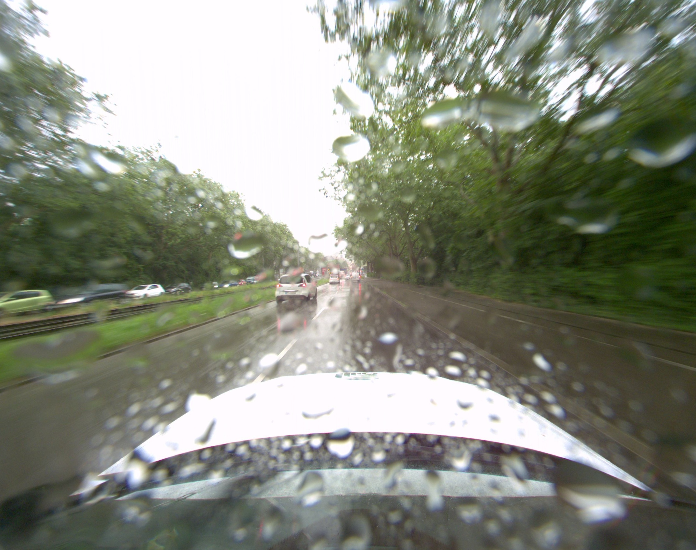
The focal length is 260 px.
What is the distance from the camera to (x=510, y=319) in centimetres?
729

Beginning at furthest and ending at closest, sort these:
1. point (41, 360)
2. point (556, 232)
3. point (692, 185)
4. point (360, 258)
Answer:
point (360, 258)
point (556, 232)
point (692, 185)
point (41, 360)

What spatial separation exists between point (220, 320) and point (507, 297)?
1114 centimetres

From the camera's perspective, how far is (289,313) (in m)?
13.3

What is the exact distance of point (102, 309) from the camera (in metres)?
13.6

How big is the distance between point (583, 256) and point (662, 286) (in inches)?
104

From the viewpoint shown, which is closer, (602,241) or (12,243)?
(602,241)

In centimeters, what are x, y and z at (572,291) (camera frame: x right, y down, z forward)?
(646, 53, 766)

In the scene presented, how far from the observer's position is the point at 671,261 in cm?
537

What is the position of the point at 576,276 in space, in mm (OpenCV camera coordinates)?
(6378, 90, 7432)

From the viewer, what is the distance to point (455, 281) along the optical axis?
69.5 ft

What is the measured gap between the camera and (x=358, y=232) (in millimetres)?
35438

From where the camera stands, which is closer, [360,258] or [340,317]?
[340,317]

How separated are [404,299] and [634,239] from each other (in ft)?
30.7

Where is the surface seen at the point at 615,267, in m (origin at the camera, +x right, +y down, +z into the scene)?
(7.31, -0.15, 7.25)

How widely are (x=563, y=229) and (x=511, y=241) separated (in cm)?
158

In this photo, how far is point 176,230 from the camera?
33943 mm

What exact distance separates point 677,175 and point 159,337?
1197cm

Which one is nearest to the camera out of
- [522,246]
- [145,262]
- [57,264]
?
[522,246]

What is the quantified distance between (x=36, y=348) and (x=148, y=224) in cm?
3973

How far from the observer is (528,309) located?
8489 millimetres

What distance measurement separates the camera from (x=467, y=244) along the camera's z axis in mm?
16655

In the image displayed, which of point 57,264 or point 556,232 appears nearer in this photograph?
point 556,232
